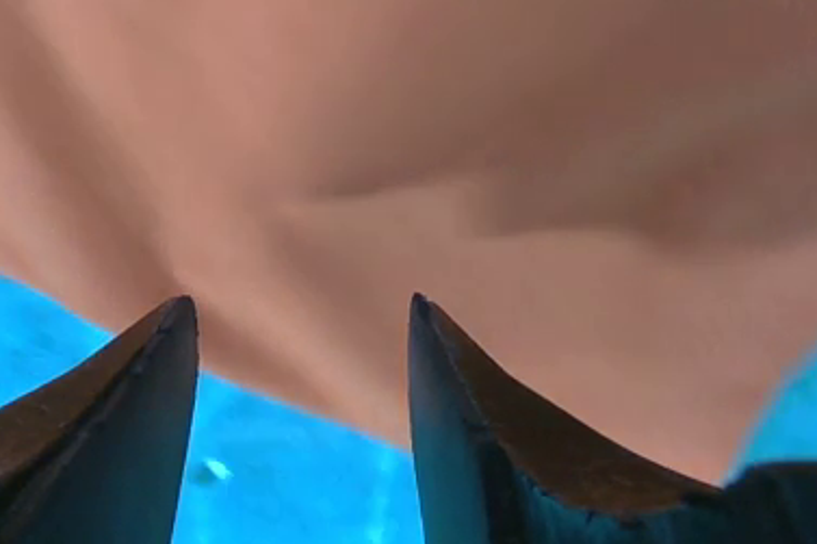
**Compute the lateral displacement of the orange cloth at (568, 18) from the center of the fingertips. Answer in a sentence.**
The side offset from the fingertips to the orange cloth at (568, 18) works out to 43 millimetres to the right.

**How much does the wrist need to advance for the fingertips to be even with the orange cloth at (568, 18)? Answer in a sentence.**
The remaining forward travel before the fingers are even with the orange cloth at (568, 18) is 31 millimetres.

